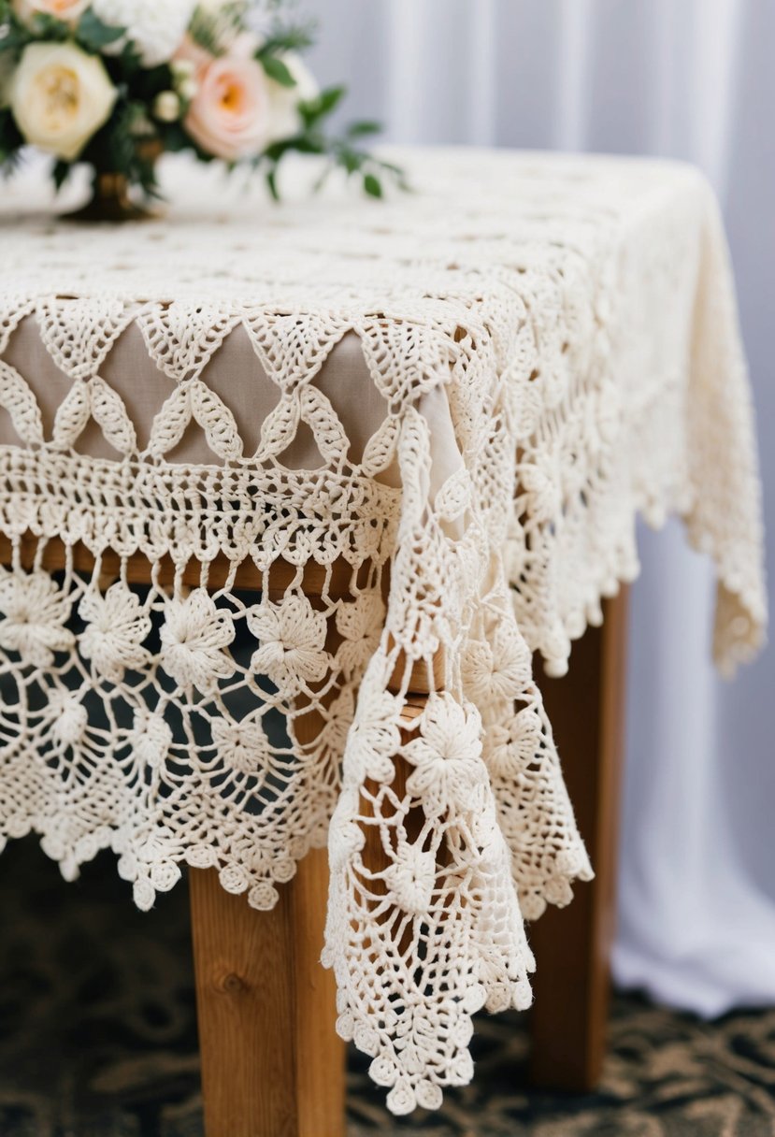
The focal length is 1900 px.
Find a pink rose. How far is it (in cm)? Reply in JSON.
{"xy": [230, 108], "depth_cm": 150.6}
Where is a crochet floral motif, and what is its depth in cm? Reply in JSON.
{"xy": [447, 755], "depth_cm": 108.9}
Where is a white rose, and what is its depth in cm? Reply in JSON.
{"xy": [61, 98], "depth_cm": 141.9}
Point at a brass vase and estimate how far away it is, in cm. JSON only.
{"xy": [111, 201], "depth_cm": 152.0}
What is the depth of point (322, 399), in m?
1.104
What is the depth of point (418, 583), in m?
1.082
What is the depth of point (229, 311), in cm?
112.8
